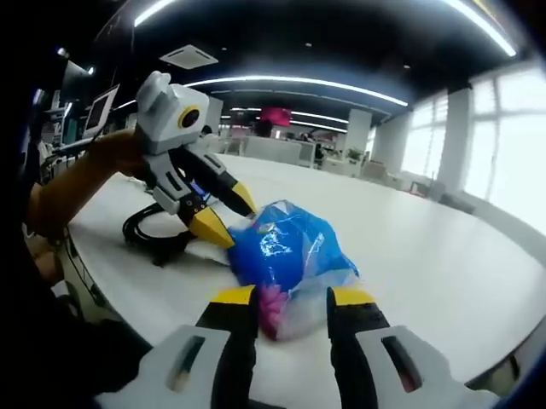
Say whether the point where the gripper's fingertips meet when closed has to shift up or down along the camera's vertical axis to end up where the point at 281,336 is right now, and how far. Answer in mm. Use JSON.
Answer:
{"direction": "down", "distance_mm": 35}

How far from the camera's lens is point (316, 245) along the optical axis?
135mm

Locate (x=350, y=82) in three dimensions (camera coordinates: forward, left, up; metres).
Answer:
(3.201, -1.326, 2.811)

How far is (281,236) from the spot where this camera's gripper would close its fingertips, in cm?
4.3

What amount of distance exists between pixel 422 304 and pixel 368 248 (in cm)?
12.8

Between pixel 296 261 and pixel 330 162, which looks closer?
pixel 296 261

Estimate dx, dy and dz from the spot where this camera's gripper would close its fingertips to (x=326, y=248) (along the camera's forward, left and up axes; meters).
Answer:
(0.009, -0.016, 0.024)

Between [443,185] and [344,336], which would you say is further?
[443,185]

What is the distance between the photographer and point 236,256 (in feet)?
0.519

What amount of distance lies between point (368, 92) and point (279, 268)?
4.717m

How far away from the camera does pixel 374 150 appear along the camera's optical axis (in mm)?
5521

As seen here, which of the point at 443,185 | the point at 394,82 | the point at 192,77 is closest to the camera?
the point at 443,185

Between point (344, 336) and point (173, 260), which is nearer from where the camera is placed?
point (344, 336)

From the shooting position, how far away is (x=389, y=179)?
2978 mm

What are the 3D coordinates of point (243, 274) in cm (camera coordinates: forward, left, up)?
(14.3, 4.0, -5.7)

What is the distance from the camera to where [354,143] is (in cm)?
548.1

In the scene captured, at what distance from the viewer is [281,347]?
100 mm

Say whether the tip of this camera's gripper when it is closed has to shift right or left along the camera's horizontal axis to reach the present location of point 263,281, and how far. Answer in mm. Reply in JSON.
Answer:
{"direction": "left", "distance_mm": 31}

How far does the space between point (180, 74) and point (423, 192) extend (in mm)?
5685

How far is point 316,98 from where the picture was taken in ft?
15.678

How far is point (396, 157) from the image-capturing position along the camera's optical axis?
4.538m

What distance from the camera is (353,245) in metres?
0.261

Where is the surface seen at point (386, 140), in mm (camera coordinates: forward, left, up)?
(5257, -3221, 2287)

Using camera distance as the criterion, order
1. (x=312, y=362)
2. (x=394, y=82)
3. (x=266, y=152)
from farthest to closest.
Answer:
(x=394, y=82) > (x=266, y=152) > (x=312, y=362)

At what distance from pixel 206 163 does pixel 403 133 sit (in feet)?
18.313

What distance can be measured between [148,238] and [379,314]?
0.228 meters

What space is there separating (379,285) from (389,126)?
6.615 m
